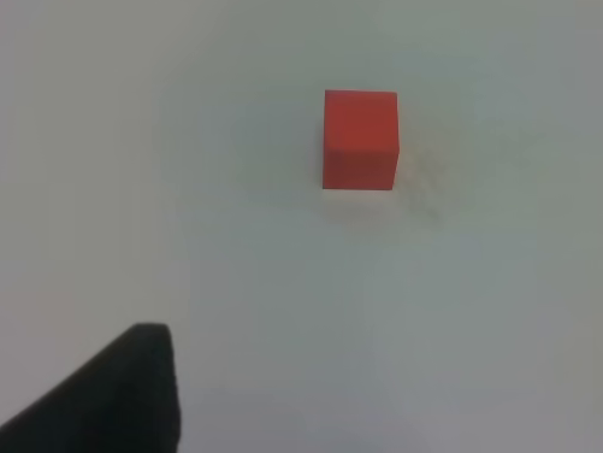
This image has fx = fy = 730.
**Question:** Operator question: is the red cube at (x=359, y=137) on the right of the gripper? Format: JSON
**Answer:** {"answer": false}

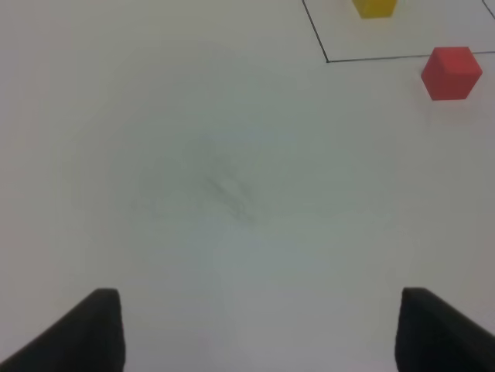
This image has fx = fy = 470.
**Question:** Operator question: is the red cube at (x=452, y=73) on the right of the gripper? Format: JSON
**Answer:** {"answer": true}

